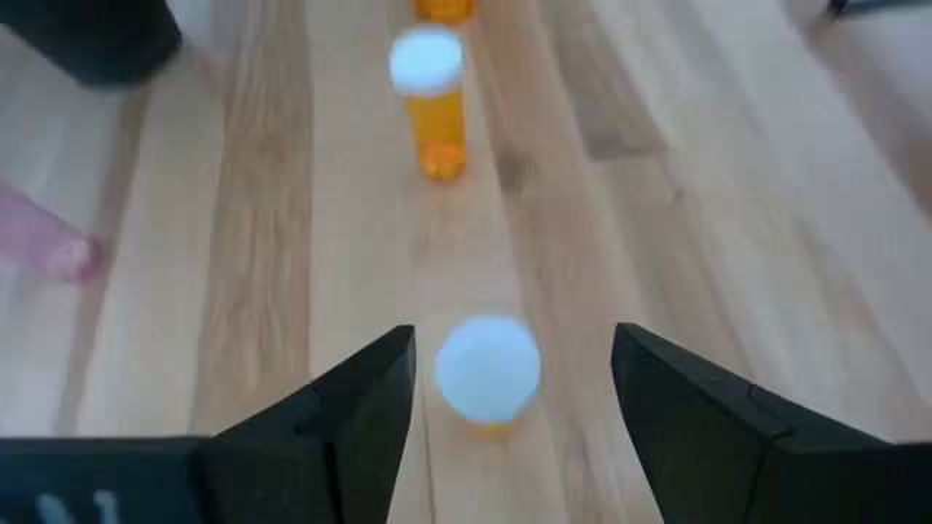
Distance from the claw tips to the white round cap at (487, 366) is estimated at 0.6 inches.
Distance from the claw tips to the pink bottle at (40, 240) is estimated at 8.2 inches.
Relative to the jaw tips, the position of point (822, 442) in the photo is lower.
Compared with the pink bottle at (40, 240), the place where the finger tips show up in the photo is lower.
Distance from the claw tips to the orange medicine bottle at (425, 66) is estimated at 4.4 inches.
